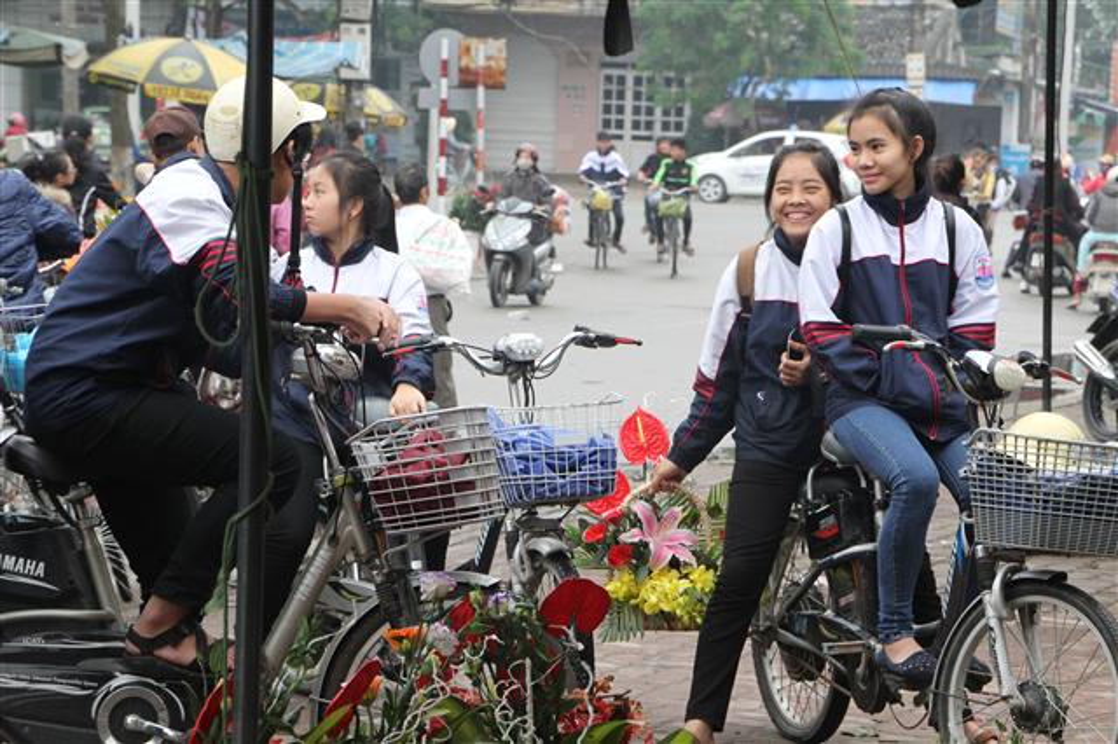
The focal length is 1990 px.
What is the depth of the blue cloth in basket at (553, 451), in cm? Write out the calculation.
Edge pixels: (494, 451), (618, 451)
True span: about 31.3 cm
Span in pixels = 618 - 494 = 124 px
Depth = focal length * true span / span in pixels = 1990 * 31.3 / 124 = 502.3 cm
